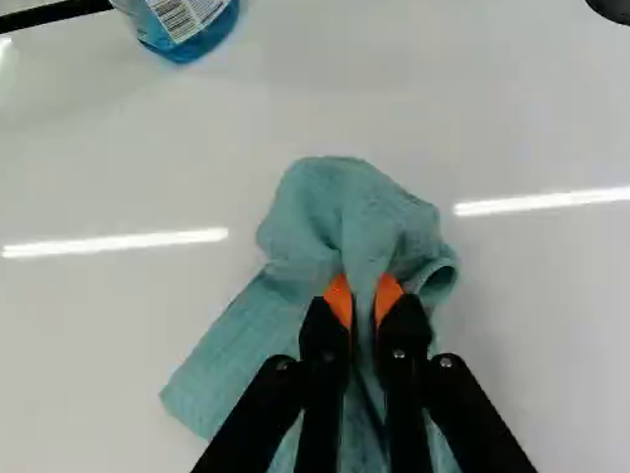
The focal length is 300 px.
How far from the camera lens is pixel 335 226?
0.163m

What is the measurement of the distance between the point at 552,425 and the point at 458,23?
13.83 inches

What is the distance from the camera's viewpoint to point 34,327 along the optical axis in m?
0.254

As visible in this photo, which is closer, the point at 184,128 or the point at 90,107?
the point at 184,128

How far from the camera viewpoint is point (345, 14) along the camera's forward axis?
310 mm

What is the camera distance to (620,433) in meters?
0.151

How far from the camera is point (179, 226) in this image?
261 mm

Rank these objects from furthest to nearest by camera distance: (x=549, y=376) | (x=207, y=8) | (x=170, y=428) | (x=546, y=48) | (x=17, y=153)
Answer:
(x=17, y=153) > (x=207, y=8) > (x=546, y=48) > (x=170, y=428) > (x=549, y=376)

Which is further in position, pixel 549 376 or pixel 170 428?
pixel 170 428

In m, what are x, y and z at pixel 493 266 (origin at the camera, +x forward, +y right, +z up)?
(0.199, 0.128, -0.022)

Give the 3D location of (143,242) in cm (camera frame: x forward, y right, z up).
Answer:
(26.2, -13.5, -0.5)

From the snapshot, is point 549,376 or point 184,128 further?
point 184,128

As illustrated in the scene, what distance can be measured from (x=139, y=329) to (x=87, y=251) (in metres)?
0.084

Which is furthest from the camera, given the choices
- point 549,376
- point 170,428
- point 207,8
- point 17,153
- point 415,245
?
point 17,153

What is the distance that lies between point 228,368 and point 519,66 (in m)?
0.344

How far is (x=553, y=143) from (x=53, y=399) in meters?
0.421

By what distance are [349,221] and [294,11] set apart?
29.3 cm

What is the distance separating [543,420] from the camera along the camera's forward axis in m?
0.163

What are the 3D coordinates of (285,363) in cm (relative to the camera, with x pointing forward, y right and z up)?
(12.7, -1.2, -5.2)

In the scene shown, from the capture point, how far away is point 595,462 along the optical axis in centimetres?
15.0

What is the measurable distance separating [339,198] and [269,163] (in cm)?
12.3

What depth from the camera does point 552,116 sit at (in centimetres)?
22.8

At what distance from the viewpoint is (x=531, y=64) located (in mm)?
249
